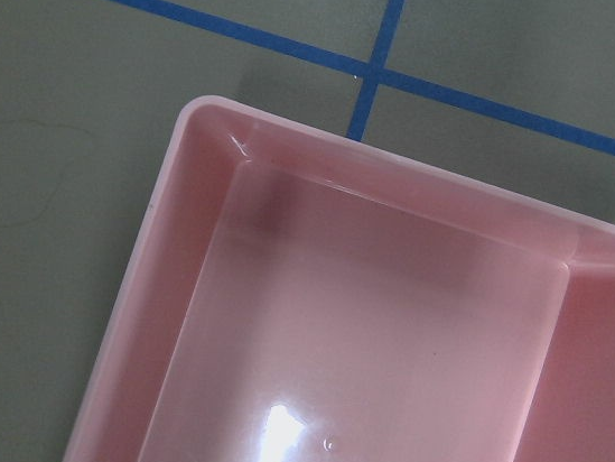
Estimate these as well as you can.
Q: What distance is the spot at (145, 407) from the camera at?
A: around 31 cm
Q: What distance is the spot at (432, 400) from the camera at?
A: around 32 cm
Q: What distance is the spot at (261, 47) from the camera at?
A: around 33 cm
